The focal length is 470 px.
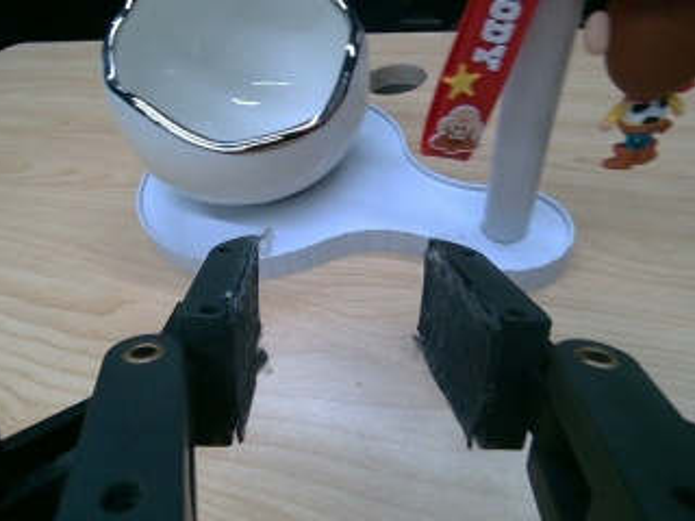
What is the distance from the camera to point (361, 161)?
27.8 centimetres

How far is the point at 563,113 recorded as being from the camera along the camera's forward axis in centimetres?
30.8

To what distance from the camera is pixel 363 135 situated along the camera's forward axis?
29.7cm

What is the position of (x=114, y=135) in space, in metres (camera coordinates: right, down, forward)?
(-0.192, -0.103, 0.371)

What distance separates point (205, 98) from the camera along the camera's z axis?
278 millimetres

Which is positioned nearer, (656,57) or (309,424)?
(656,57)

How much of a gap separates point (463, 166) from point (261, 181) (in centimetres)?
12.6

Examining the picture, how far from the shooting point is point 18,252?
11.12 inches

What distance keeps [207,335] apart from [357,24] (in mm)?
199

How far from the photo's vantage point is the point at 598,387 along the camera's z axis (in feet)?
0.213

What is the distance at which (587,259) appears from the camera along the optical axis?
226 millimetres

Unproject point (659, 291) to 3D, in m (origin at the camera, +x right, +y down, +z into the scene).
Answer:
(0.130, 0.013, 0.210)

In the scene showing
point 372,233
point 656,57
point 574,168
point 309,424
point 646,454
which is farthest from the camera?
point 574,168

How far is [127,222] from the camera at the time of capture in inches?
11.35

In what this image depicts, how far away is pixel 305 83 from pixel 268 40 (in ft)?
0.118

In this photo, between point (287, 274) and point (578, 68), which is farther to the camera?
point (578, 68)

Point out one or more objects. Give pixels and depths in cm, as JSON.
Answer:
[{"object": "bowl", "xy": [235, 98], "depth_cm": 28.1}]

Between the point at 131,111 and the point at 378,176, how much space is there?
132mm
